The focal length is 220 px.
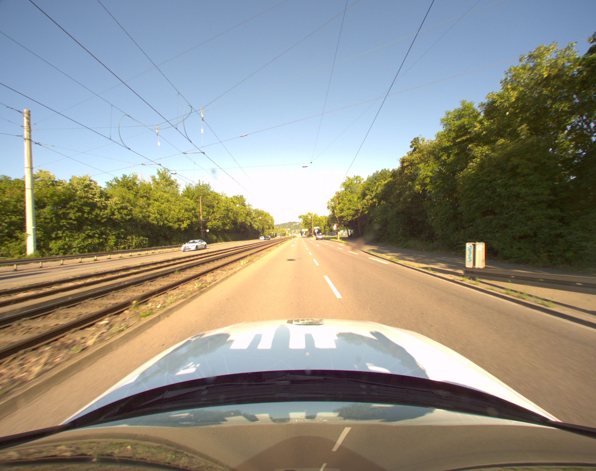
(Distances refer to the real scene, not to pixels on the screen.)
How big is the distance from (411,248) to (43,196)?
32.6m

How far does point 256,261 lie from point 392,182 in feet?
80.1

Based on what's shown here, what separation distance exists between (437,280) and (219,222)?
2545 inches

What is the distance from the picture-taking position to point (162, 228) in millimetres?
37355

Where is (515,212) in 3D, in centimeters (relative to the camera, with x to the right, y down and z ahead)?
(861, -85, 899)

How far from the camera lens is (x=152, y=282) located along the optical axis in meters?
7.29

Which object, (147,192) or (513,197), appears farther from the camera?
(147,192)

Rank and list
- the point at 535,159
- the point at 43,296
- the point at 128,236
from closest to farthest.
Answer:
the point at 43,296 → the point at 535,159 → the point at 128,236

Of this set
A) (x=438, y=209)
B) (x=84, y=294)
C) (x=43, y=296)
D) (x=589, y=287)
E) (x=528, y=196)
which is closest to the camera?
(x=589, y=287)

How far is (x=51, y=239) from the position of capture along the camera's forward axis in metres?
19.7

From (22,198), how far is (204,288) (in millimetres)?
25362

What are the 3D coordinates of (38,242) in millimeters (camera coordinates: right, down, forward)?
(-22385, 676, 18904)

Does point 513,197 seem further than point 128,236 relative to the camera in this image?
No

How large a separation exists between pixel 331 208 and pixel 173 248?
5270 cm

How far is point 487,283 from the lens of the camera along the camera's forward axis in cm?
597

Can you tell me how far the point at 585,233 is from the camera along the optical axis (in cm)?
714

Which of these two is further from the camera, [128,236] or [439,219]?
[128,236]

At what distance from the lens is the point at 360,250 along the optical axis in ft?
65.2

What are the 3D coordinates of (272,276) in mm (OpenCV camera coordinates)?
(-1055, 1503, 7999)

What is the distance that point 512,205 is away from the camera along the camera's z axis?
29.6 feet

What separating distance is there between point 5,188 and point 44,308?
89.2 ft

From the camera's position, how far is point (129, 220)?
29031mm

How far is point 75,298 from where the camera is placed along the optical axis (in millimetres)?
5105
